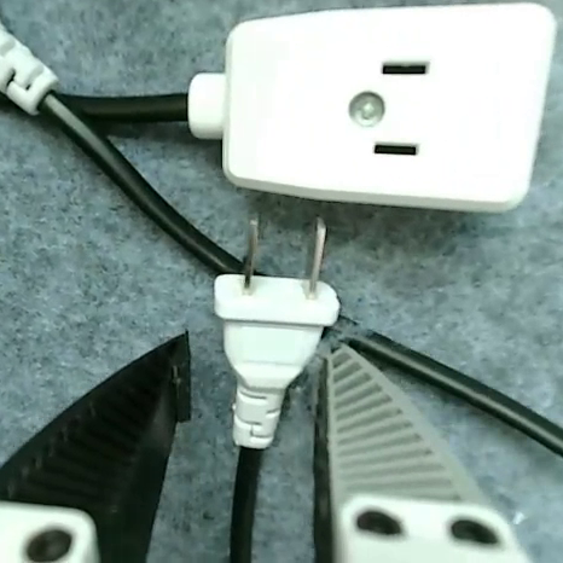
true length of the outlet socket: 0.068 m
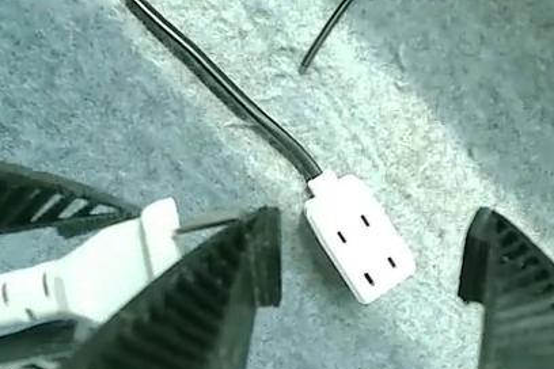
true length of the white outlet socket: 0.056 m
